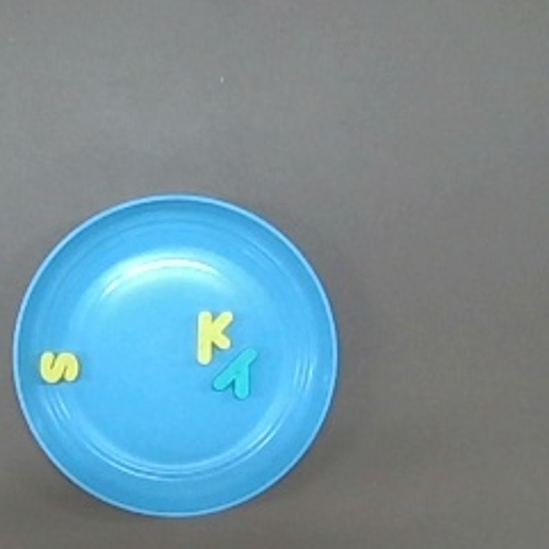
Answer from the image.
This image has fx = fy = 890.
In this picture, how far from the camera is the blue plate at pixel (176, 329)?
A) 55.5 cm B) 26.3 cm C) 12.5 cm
A
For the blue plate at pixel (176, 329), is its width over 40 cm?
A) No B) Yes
A
